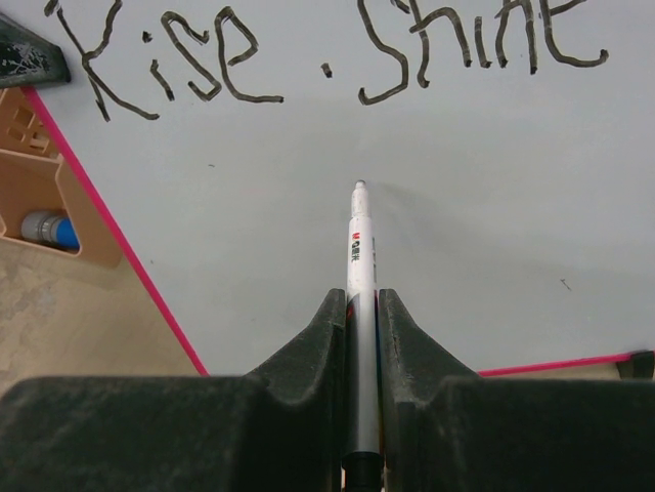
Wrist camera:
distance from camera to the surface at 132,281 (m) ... 0.41
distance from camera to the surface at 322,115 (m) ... 0.19
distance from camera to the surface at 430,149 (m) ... 0.20
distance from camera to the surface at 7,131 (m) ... 0.39
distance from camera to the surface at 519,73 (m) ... 0.18
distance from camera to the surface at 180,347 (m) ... 0.38
